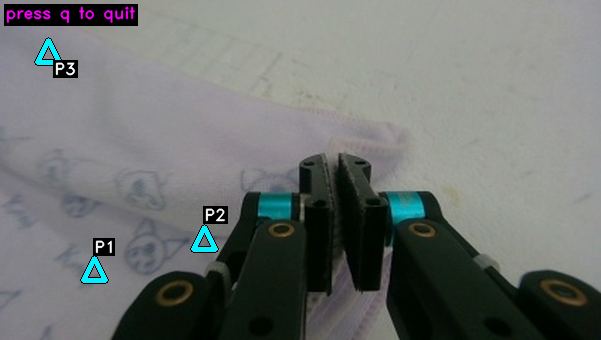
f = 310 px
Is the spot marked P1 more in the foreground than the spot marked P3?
Yes

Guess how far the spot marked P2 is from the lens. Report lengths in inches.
5.5 in

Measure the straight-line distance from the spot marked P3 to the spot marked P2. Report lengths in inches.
7.7 in

